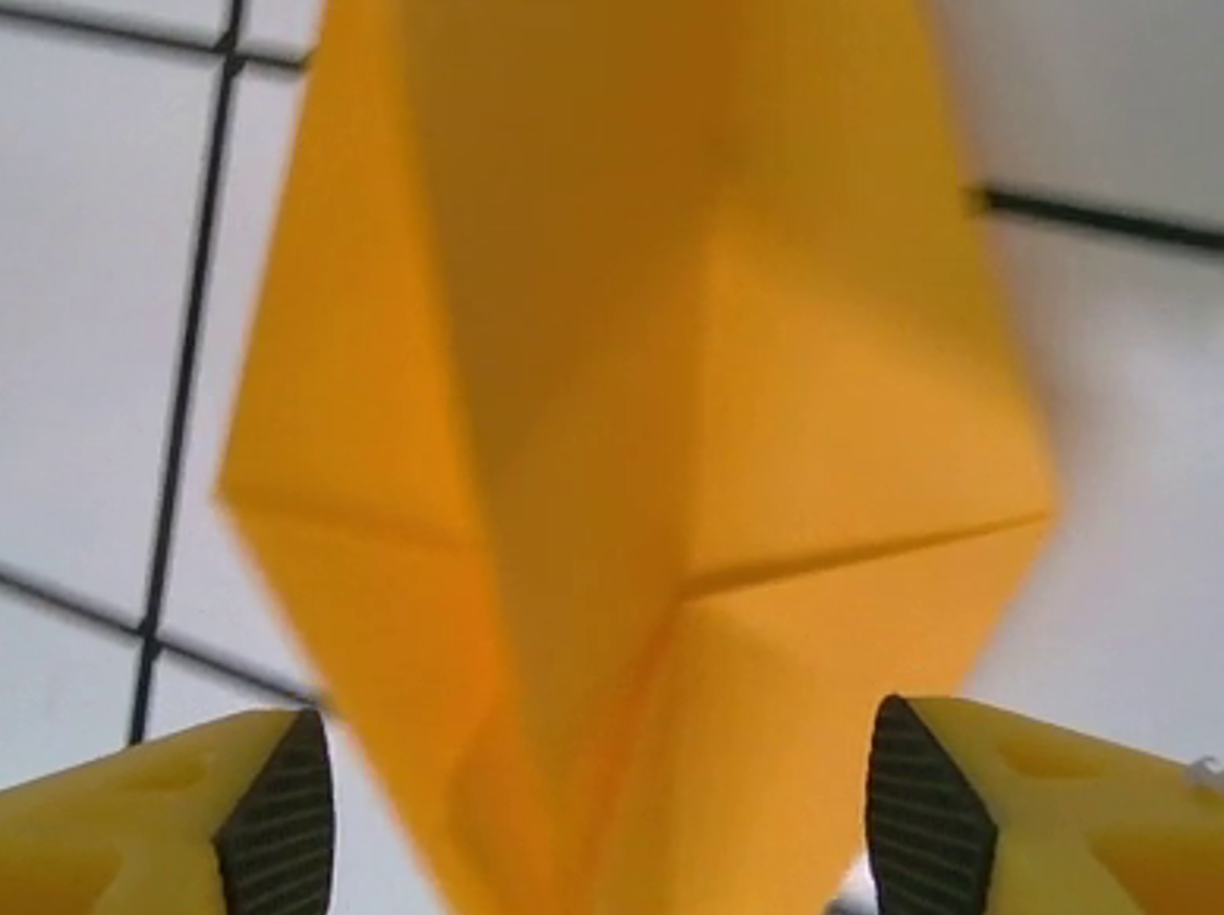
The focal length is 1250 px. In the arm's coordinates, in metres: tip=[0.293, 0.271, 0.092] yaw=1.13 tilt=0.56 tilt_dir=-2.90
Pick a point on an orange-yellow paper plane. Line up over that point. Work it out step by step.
Orange-yellow paper plane: pixel (640, 460)
Going straight down, the gripper lands at: (811, 545)
Gap right in the picture ≈ -0.019 m
Gap up in the picture ≈ 0.013 m
Picture right, in the arm's axes = (cos(yaw), sin(yaw)) = (cos(1.13), sin(1.13)) = (0.427, 0.904)
Picture up, in the arm's axes = (-sin(yaw), cos(yaw)) = (-0.904, 0.427)
Move = gap right × picture right + gap up × picture up = -0.019 × (0.427, 0.904) + 0.013 × (-0.904, 0.427) = (-0.020, -0.012) m
Goal = tip + move = (0.293, 0.271) + (-0.020, -0.012) = (0.273, 0.259) m
Distance to move = √((-0.020)² + (-0.012)²) = 0.023 m
Lined up before moving (within 0.02 m)? 0.023 ≥ 0.02, so no
